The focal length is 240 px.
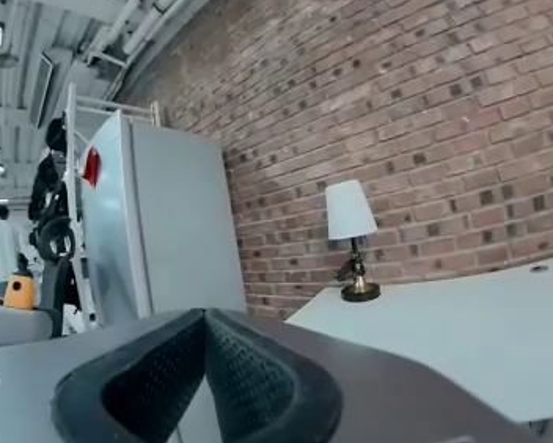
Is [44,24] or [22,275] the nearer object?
[22,275]

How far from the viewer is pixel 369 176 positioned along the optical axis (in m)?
0.889

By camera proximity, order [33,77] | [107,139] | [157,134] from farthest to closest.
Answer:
[33,77]
[157,134]
[107,139]

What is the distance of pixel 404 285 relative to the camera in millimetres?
852

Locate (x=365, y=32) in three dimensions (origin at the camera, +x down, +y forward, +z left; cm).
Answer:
(-72.8, 79.8, -40.6)

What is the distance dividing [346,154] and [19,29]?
2641 mm

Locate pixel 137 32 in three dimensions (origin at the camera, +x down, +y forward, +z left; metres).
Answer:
(-1.336, 1.143, 0.898)

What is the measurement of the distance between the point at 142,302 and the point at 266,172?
2.504 feet

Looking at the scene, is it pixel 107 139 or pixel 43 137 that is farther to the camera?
pixel 43 137

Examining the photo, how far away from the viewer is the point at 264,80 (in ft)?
3.439

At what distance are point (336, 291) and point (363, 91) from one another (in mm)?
763

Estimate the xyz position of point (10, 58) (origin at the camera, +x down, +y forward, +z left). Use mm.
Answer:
(-1182, 761, 1878)

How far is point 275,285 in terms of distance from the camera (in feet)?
3.719

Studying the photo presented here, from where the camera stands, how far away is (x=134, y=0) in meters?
0.900

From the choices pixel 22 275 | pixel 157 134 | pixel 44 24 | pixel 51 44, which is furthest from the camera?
pixel 51 44

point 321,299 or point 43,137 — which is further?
point 43,137

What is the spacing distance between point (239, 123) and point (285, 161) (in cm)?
33.8

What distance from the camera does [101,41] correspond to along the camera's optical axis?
1.140 m

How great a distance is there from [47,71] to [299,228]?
237.3 cm

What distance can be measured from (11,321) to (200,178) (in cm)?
93.0

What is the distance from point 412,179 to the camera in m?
0.819

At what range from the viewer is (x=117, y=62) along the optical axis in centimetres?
134.0

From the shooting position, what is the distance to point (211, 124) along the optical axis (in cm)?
124.9
